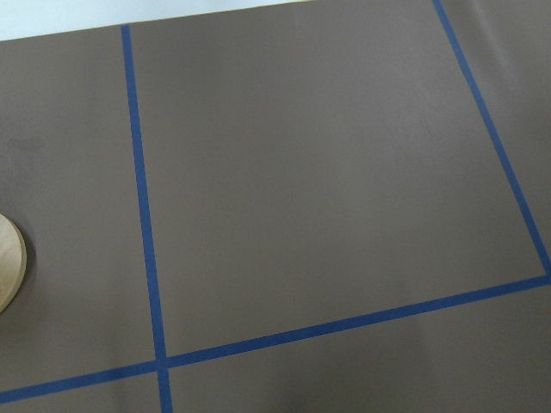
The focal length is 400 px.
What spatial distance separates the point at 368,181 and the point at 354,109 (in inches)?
3.57

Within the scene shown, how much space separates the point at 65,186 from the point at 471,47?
0.51 m

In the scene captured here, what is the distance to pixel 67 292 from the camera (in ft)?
1.27

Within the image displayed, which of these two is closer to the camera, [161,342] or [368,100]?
[161,342]

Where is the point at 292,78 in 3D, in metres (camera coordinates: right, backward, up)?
(0.020, -0.478, 0.155)

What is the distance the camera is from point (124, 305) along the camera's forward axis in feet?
1.27

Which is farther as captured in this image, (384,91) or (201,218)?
(384,91)

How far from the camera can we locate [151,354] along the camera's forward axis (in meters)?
0.37

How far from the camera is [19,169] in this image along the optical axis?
427 millimetres

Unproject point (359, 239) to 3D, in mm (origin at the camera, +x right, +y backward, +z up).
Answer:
(87, -417, -32)

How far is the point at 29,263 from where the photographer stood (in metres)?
0.40

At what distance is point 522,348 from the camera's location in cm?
38.8

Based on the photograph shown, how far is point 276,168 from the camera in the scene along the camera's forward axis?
440mm

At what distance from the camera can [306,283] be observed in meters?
0.40

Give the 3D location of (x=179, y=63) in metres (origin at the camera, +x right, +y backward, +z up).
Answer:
(-0.115, -0.479, 0.174)

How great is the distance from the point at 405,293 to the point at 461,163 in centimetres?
16.5

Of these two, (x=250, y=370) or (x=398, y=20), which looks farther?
(x=398, y=20)

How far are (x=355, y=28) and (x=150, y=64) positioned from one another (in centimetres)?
25.9

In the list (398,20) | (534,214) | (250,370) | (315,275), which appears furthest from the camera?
(398,20)

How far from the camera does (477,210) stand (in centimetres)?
43.3

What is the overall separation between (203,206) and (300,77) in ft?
0.64

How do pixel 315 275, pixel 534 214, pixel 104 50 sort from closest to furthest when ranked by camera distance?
pixel 315 275
pixel 534 214
pixel 104 50

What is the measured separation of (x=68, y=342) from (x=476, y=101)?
0.51 metres
